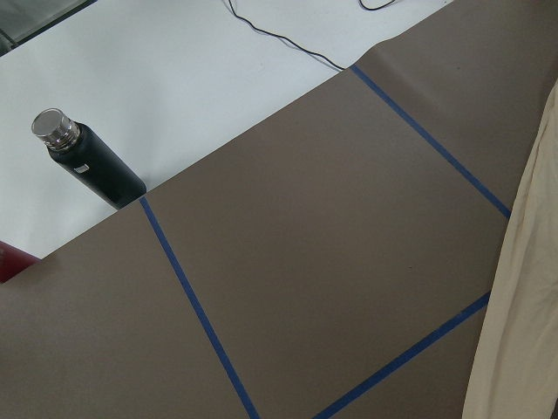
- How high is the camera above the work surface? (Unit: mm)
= 520
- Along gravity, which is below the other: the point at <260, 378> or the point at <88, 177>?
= point at <260, 378>
